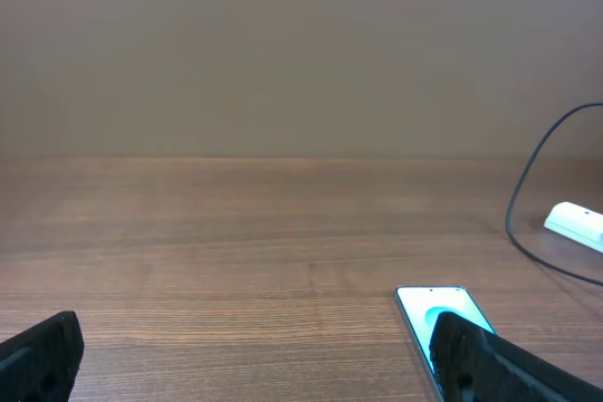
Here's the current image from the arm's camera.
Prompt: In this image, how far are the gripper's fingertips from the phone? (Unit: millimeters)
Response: Approx. 294 mm.

